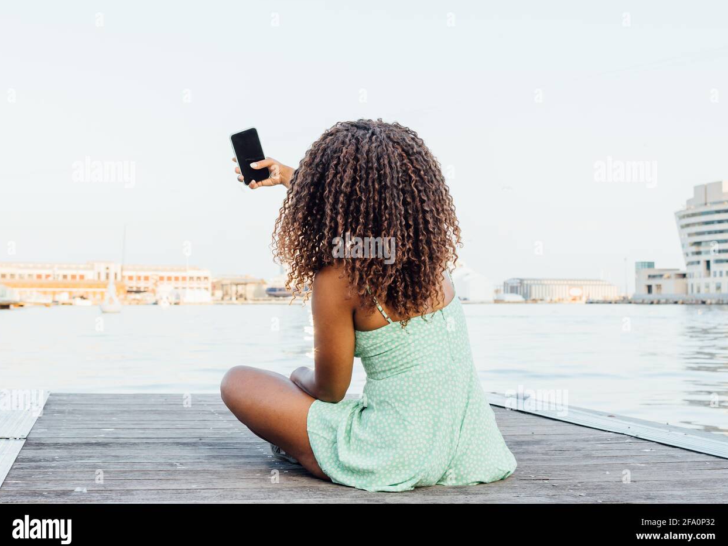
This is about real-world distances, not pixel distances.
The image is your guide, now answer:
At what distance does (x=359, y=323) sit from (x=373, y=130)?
1.79 feet

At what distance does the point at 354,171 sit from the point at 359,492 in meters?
0.93

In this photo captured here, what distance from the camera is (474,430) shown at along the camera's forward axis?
7.48 ft

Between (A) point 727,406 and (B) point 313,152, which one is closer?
(B) point 313,152

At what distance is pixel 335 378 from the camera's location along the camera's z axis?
215 cm

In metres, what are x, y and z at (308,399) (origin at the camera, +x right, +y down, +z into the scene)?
(-0.17, 0.40, 2.31)

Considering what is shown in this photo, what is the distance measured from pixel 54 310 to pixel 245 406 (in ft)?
249

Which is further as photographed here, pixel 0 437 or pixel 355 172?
pixel 0 437

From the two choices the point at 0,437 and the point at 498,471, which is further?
the point at 0,437

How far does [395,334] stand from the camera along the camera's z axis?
6.96ft

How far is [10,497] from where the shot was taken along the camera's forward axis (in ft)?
6.58

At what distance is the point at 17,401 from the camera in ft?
12.7

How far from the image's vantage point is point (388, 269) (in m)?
2.02

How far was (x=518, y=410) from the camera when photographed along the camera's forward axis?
3951 millimetres

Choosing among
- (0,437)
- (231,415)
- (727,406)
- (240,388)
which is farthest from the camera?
(727,406)

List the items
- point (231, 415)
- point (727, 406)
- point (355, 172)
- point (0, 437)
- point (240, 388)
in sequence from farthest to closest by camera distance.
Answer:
point (727, 406), point (231, 415), point (0, 437), point (240, 388), point (355, 172)

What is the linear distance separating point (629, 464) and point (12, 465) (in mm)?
2122

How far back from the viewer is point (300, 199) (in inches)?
83.1

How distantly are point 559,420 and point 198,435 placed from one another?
1.70 meters

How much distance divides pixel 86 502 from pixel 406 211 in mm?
1148

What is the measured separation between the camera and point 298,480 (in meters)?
2.31

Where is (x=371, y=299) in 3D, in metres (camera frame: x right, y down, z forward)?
(0.02, 0.07, 2.03)

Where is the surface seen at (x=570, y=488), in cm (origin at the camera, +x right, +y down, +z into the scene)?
(63, 66, 224)
